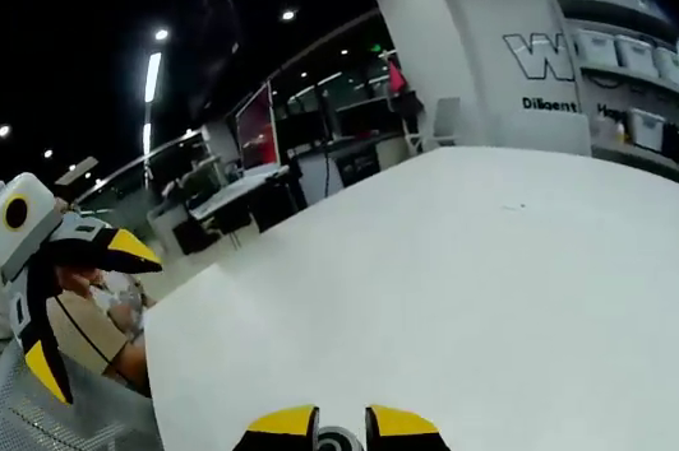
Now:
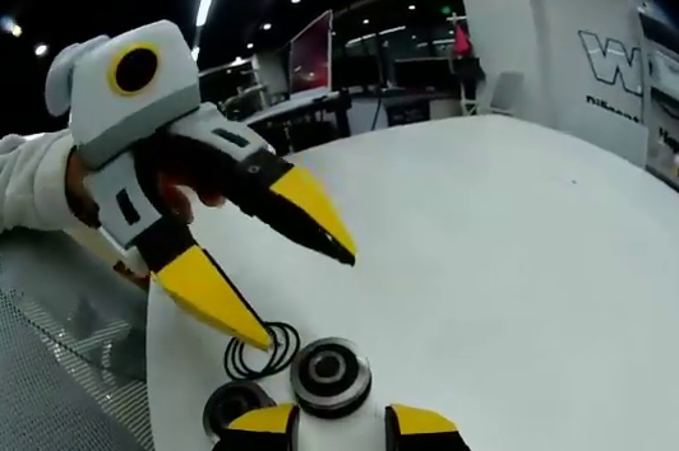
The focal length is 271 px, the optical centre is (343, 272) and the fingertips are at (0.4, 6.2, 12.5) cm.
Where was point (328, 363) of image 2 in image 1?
[327, 449]
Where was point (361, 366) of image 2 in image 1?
[354, 446]
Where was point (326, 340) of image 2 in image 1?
[321, 431]
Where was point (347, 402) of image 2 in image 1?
out of view
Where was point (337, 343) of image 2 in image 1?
[331, 431]
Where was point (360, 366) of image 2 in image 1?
[353, 446]
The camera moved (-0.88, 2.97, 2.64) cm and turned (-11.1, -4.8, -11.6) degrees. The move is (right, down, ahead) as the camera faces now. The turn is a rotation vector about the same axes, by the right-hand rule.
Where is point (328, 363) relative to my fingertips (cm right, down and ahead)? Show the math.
Same point in image 1: (327, 449)
Lens distortion: too large to triangulate
Estimated depth ≈ 13.4 cm
Right of the camera ≈ -0.8 cm
Down from the camera ≈ 4.7 cm
Offset = (right, down, depth) - fingertips = (-0.8, 4.7, 13.4) - (0.4, 6.2, 12.5) = (-1.2, -1.5, 0.9) cm
Is that point where the fingertips would close? maybe
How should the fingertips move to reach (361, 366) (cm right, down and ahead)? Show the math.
Same point in image 1: (354, 446)
Lens distortion: too large to triangulate
Estimated depth ≈ 13.1 cm
Right of the camera ≈ 0.9 cm
Down from the camera ≈ 4.7 cm
Offset = (right, down, depth) - fingertips = (0.9, 4.7, 13.1) - (0.4, 6.2, 12.5) = (0.5, -1.5, 0.6) cm
Is that point where the fingertips would close? maybe
